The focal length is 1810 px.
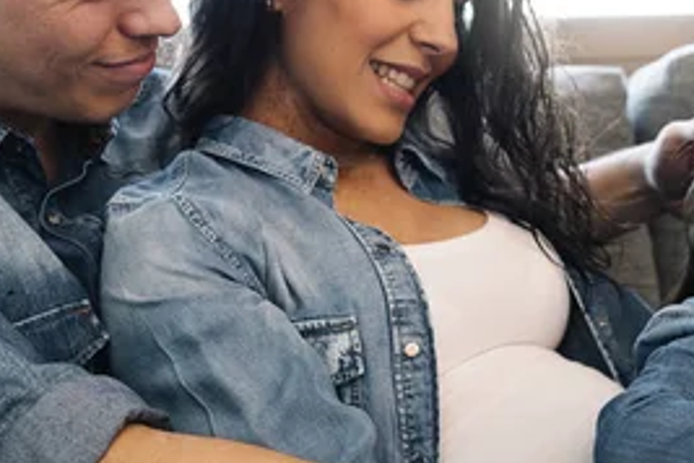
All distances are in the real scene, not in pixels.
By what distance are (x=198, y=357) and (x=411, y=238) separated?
0.34 m

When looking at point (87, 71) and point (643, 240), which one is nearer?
point (87, 71)

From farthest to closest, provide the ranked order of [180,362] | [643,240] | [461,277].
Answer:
[643,240], [461,277], [180,362]

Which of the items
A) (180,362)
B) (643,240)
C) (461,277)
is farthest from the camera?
(643,240)

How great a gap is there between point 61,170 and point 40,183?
0.07 m

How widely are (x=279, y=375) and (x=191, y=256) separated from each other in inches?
4.8

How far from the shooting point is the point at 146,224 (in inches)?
54.7

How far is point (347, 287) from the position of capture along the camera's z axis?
1.47m

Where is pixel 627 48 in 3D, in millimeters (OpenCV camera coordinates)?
(504, -328, 3233)

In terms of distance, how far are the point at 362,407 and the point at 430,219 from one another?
0.23m

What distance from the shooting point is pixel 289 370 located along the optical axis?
4.34 ft

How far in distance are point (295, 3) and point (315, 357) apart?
38 centimetres

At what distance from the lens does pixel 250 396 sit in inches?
51.1

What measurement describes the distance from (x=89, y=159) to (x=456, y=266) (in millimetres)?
327

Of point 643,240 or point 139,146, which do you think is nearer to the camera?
point 139,146

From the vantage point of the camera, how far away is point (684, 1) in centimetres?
334

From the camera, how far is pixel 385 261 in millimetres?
1504

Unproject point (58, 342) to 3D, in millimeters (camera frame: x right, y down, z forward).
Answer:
(-217, 83, 1369)

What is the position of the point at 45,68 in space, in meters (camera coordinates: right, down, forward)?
(-0.24, -0.13, 1.44)

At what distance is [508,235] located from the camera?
5.36 feet

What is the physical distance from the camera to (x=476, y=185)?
171 cm

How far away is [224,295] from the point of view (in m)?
1.34
